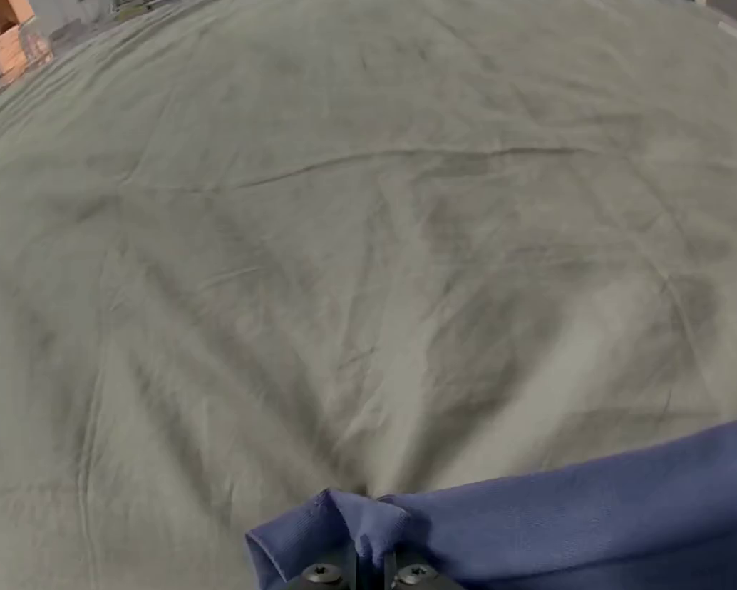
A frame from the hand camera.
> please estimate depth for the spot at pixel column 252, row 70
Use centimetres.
Roughly 23.4 centimetres
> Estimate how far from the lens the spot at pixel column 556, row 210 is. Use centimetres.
Roughly 13.4 centimetres
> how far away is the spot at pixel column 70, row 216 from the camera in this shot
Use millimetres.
Roughly 162 millimetres
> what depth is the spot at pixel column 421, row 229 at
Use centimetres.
Roughly 13.0 centimetres
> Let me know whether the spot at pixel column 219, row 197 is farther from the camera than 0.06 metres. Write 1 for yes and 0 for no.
1
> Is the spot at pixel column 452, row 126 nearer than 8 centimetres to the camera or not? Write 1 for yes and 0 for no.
0
